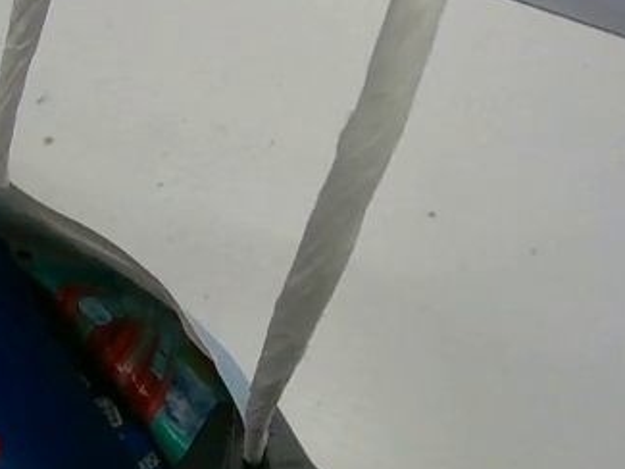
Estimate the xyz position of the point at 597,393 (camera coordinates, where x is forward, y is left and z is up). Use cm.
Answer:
(50.2, -18.6, -10.5)

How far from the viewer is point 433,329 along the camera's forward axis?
1.583 ft

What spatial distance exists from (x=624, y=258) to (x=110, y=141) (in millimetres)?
356

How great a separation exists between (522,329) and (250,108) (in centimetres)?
22.7

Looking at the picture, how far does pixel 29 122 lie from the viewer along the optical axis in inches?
17.75

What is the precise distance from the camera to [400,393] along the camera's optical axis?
46.2cm

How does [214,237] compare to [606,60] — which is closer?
[214,237]

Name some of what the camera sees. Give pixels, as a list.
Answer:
- teal packet (129, 356)
- white cord handle (356, 168)

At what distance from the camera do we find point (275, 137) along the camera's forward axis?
0.494m

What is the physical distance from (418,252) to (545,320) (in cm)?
9.7

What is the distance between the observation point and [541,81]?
0.570m

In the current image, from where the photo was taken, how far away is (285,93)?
0.507m

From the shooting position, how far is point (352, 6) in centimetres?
54.4

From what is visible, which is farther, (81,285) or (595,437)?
(595,437)

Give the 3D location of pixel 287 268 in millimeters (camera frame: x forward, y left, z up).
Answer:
(467, 16, -21)

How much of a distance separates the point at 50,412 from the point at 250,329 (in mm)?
273

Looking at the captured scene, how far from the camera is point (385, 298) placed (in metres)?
0.480

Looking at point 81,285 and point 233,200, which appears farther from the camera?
point 233,200
